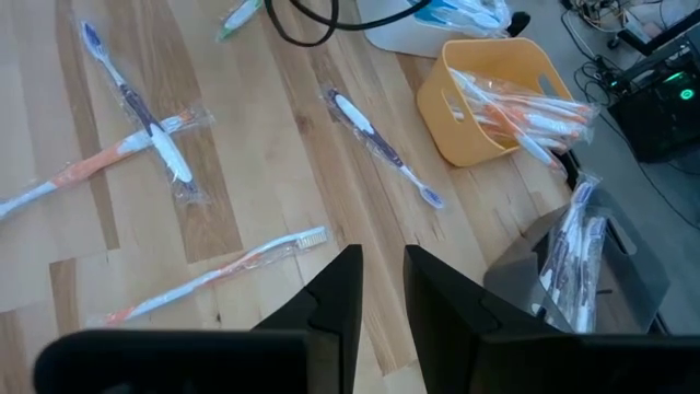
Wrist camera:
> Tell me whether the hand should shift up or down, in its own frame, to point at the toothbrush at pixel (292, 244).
Shift down.
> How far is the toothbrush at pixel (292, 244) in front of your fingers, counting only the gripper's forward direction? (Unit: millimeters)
Close to 198 mm.
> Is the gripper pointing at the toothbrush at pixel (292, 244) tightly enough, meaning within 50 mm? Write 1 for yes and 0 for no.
0
